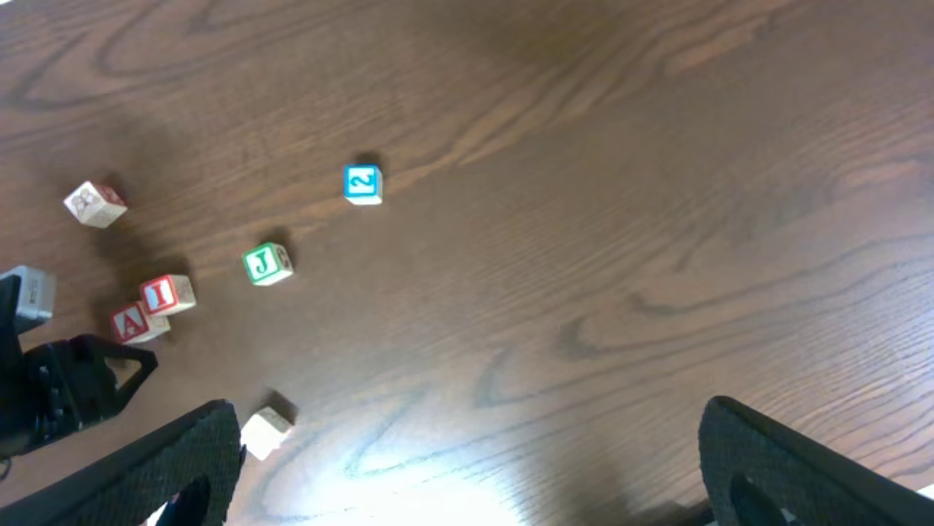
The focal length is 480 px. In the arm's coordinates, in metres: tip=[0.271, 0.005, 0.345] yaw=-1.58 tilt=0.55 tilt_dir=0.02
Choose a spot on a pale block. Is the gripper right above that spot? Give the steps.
Pale block: at (137, 326)
Where the gripper would land: (472, 342)
Offset right in the picture ≈ -0.304 m
Offset up in the picture ≈ 0.013 m
Picture right, in the arm's axes = (cos(yaw), sin(yaw)) = (cos(-1.58), sin(-1.58)) = (-0.009, -1.000)
Picture up, in the arm's axes = (-sin(yaw), cos(yaw)) = (1.000, -0.009)
Move = offset right × picture right + offset up × picture up = -0.304 × (-0.009, -1.000) + 0.013 × (1.000, -0.009) = (0.016, 0.304) m
New position = tip + move = (0.271, 0.005) + (0.016, 0.304) = (0.287, 0.309) m
Distance to move = √(0.016² + 0.304²) = 0.304 m
Lined up (within 0.02 m)? 0.304 ≥ 0.02, so no
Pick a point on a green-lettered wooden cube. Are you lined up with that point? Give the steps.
Green-lettered wooden cube: at (267, 262)
Where the gripper would land: (472, 342)
Offset right in the picture ≈ -0.185 m
Offset up in the picture ≈ 0.072 m
Picture right, in the arm's axes = (cos(yaw), sin(yaw)) = (cos(-1.58), sin(-1.58)) = (-0.009, -1.000)
Picture up, in the arm's axes = (-sin(yaw), cos(yaw)) = (1.000, -0.009)
Move = offset right × picture right + offset up × picture up = -0.185 × (-0.009, -1.000) + 0.072 × (1.000, -0.009) = (0.074, 0.184) m
New position = tip + move = (0.271, 0.005) + (0.074, 0.184) = (0.345, 0.189) m
Distance to move = √(0.074² + 0.184²) = 0.198 m
Lined up (within 0.02 m)? 0.198 ≥ 0.02, so no
